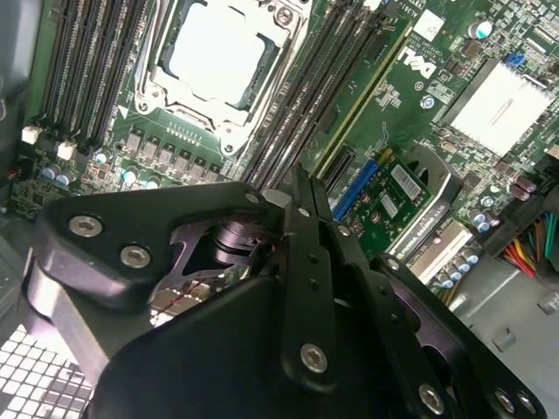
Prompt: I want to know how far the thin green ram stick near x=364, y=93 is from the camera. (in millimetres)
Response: 183 mm

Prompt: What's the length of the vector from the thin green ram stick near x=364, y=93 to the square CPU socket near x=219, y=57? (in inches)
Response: 3.2 in

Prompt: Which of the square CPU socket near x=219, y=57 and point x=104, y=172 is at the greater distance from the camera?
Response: point x=104, y=172

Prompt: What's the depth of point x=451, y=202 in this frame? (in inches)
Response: 6.4 in

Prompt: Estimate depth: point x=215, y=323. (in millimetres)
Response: 69 mm

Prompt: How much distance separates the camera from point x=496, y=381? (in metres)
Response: 0.084 m

